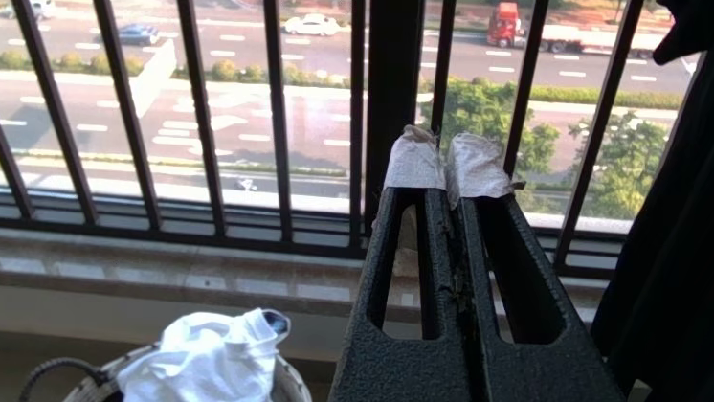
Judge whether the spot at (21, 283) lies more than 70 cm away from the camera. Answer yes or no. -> Yes
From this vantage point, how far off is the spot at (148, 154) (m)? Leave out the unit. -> 1.130
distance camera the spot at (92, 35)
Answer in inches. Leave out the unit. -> 38.5
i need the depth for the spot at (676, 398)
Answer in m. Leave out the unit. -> 0.593
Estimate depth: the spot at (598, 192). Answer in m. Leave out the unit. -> 1.079
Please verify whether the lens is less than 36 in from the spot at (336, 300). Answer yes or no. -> No
